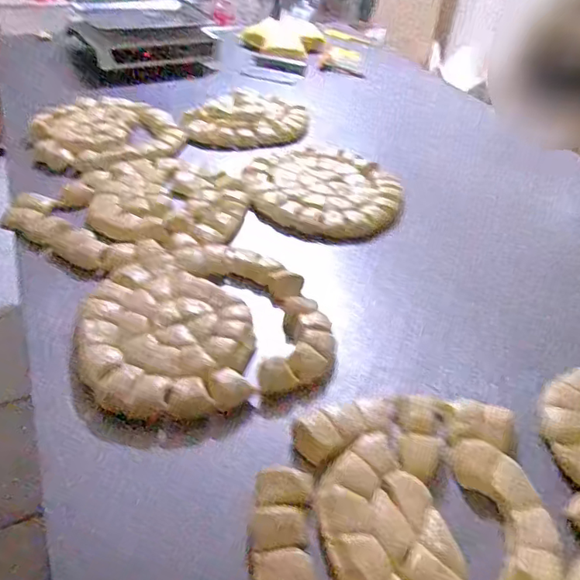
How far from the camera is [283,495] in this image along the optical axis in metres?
0.490

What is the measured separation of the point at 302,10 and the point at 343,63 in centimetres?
35.1

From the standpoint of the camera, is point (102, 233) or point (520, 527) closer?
point (520, 527)

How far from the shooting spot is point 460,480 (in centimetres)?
52.6

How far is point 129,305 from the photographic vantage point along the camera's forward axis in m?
0.651

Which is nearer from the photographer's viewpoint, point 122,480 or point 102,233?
point 122,480

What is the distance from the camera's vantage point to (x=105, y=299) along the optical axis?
0.650 meters

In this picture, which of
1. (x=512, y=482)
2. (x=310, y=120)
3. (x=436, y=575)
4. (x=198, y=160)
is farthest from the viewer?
(x=310, y=120)

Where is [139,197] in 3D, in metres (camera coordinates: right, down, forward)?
(-0.243, -0.149, 0.864)

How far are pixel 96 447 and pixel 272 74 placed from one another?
3.853 feet

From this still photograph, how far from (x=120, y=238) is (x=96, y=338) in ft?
0.716

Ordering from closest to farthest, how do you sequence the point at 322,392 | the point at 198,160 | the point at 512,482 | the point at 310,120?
the point at 512,482, the point at 322,392, the point at 198,160, the point at 310,120

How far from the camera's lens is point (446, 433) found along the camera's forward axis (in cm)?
56.8

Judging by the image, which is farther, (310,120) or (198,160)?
(310,120)

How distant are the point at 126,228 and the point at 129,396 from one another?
1.039ft

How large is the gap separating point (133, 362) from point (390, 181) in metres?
0.596

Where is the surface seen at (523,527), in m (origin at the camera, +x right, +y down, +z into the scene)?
(0.209, 0.213, 0.480)

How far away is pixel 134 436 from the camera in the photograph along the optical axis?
1.779 ft

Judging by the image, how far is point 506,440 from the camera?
56.1cm

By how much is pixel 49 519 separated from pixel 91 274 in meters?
0.336

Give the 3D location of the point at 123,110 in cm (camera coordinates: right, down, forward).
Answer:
(-35.2, -38.0, 113.8)

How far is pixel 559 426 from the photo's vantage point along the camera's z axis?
0.578 metres

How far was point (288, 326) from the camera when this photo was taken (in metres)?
0.684
